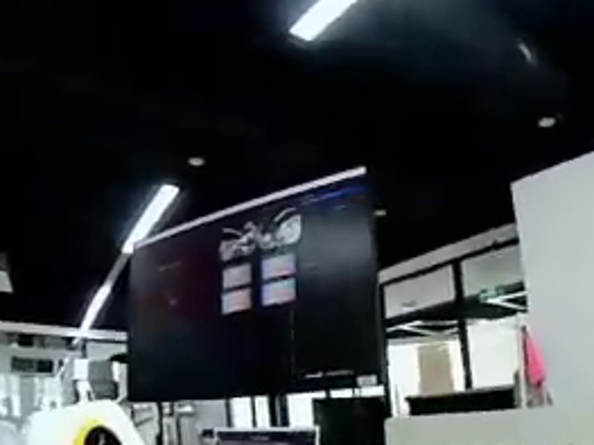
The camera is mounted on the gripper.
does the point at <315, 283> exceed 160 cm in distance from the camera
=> No.
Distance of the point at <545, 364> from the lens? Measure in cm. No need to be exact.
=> 253 cm.
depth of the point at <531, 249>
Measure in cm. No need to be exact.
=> 284 cm.
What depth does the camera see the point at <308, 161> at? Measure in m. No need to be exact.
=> 3.18 m.
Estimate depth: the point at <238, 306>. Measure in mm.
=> 839 mm.
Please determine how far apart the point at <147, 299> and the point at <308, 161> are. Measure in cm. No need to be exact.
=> 229 cm.
